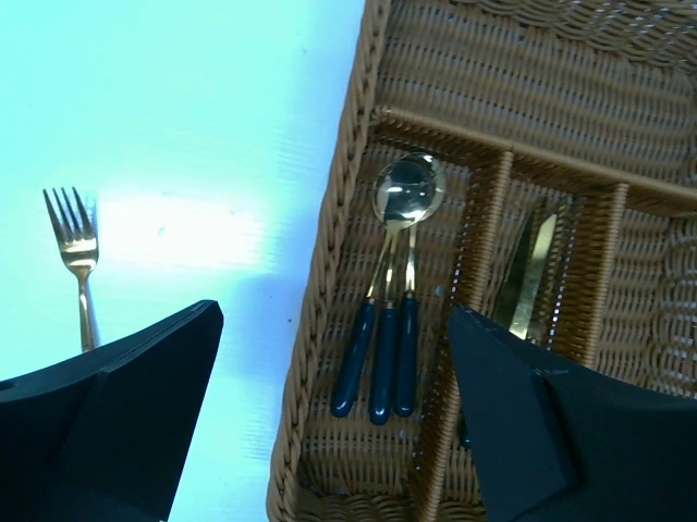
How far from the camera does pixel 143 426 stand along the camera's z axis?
9.7cm

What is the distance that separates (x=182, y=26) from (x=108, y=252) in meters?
0.162

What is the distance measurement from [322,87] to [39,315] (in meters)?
0.247

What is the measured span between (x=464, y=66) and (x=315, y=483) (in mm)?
319

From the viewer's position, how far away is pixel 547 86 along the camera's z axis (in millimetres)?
320

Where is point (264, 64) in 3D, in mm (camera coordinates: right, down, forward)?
(-59, -140, 297)

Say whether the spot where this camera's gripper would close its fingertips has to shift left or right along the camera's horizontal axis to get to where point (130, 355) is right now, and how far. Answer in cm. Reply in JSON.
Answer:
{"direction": "left", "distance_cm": 4.2}

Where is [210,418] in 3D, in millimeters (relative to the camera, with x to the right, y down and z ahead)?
(-97, 108, 300)

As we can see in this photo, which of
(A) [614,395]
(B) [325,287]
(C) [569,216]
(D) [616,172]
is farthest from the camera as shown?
(C) [569,216]

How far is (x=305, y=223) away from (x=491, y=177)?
12.9cm

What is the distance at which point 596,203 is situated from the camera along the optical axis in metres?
0.297

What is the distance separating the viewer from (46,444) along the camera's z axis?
0.066 metres

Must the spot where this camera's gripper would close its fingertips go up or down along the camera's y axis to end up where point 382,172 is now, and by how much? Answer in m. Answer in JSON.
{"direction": "up", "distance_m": 0.078}

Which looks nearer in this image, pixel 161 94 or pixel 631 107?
pixel 161 94

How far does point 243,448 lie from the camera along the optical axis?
0.304 meters

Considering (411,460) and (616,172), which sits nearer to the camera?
(616,172)

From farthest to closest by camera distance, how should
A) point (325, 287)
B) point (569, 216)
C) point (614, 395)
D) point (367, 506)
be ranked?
1. point (569, 216)
2. point (367, 506)
3. point (325, 287)
4. point (614, 395)

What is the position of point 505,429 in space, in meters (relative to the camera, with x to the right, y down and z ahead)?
(0.035, 0.037, 0.096)

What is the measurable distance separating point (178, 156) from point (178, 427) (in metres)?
0.223

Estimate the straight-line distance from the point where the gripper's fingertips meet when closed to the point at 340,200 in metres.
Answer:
0.115

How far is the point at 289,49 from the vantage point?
0.299 metres

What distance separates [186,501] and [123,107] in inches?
10.89

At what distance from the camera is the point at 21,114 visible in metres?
0.275

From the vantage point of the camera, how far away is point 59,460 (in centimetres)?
6.9

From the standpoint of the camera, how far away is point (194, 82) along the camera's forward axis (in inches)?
11.43

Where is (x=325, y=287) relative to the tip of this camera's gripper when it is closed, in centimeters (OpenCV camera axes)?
(-0.8, -0.3, 10.1)
